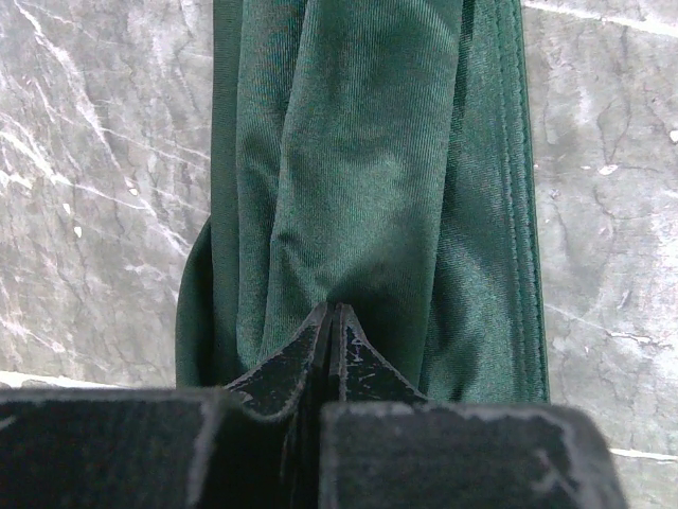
Q1. Looking at this photo, is the soft dark green cloth napkin at (x=373, y=159) farther from the camera than pixel (x=149, y=91)?
A1. no

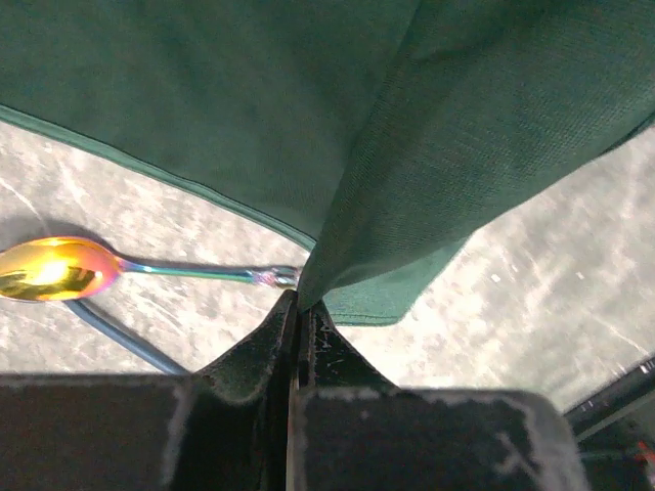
Q2. Looking at this photo, is the thin dark utensil at (x=120, y=339) farther from the camera than the gold-headed spoon at (x=48, y=268)?
A2. yes

